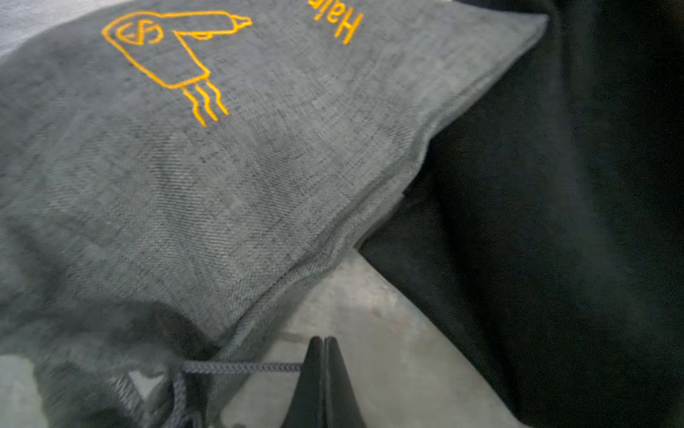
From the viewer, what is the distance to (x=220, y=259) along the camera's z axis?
0.296ft

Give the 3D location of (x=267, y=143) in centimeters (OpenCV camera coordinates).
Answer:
(-2.4, -2.7, 9.8)

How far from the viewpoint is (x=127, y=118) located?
0.093m

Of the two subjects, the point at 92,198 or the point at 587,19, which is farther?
the point at 587,19

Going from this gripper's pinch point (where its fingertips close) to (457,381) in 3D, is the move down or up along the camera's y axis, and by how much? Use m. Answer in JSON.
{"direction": "down", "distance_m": 0.019}

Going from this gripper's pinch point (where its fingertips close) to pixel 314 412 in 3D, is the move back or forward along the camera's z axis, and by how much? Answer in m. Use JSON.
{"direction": "back", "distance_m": 0.035}

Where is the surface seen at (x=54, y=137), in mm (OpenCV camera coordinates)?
(-103, -27, 91)

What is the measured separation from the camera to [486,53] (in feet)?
0.353

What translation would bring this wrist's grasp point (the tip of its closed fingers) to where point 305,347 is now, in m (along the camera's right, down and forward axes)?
(-0.010, 0.002, 0.007)

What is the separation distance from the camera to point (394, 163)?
0.103 metres

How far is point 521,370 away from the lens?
0.347 feet

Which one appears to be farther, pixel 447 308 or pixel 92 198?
pixel 447 308

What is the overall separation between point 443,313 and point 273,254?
8.8 centimetres

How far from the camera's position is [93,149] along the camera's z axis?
0.089 metres

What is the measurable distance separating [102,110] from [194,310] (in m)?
0.081

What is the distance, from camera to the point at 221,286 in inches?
3.56

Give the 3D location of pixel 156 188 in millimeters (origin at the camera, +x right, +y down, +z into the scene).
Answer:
(-63, -9, 89)

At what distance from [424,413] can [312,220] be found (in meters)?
0.089

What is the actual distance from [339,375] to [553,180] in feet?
0.372

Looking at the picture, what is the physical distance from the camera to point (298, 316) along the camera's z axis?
0.364 feet

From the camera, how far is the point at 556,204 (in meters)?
0.099

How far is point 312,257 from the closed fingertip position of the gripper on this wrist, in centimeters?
3.5

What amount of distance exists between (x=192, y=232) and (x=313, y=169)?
51mm
